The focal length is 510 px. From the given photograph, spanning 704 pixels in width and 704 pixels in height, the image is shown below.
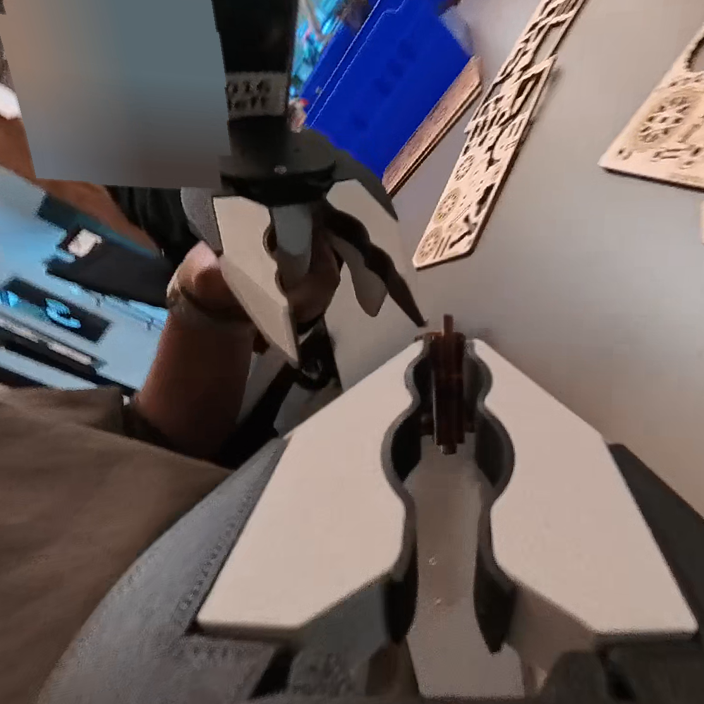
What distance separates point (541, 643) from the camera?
0.064 meters

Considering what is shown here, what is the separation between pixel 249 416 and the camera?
1.562ft

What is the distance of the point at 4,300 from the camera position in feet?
16.142

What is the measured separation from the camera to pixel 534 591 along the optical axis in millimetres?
62

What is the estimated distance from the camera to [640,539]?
2.62 inches

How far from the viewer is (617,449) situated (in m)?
0.084

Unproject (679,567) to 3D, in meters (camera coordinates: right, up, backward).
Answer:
(0.046, -0.030, -0.061)

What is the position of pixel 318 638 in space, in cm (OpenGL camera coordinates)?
(-0.4, -3.6, -6.3)

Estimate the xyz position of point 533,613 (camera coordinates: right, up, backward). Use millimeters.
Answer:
(25, -35, -62)

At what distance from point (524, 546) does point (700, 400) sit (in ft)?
0.359

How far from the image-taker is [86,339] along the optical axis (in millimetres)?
5033

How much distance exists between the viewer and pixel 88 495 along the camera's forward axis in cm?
30.7

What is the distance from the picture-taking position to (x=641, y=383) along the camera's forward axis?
0.162 metres
